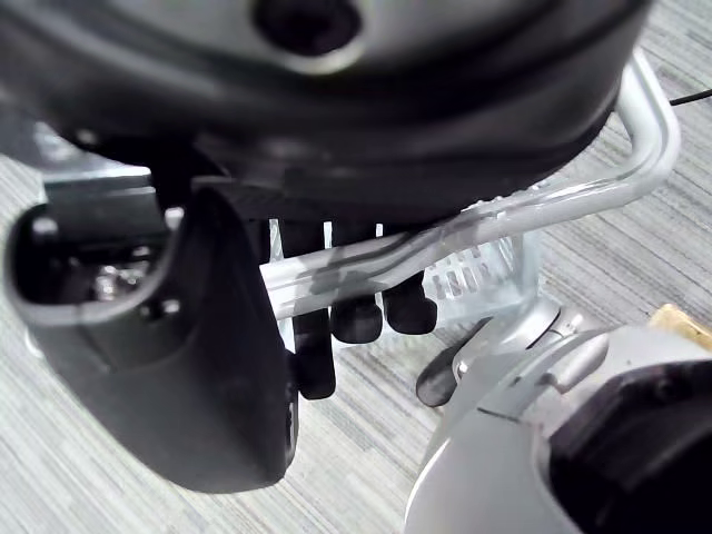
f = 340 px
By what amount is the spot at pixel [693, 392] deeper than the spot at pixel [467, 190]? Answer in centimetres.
3.1
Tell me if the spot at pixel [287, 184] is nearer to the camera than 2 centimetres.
Nope.
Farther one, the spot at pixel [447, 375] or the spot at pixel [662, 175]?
spot at pixel [447, 375]
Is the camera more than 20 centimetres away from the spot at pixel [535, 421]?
Nope.
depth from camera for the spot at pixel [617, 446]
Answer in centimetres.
9.8
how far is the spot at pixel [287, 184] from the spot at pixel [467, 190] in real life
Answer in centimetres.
3.5
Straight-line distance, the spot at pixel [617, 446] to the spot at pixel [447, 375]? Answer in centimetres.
50.9
